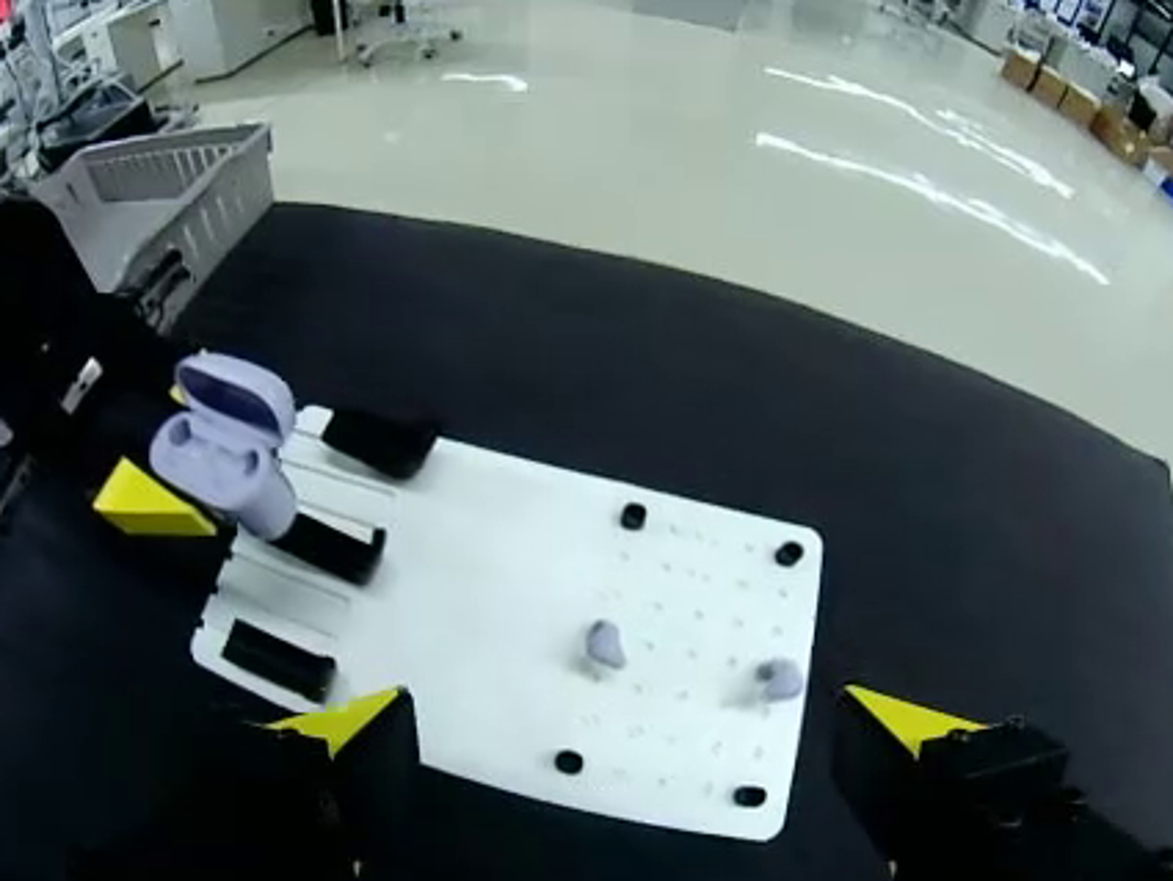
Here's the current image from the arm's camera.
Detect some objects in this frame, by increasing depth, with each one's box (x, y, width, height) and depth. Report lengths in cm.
1. white pegboard: [193, 409, 629, 431]; 25.7 cm
2. cardboard box: [999, 47, 42, 44]; 324.6 cm

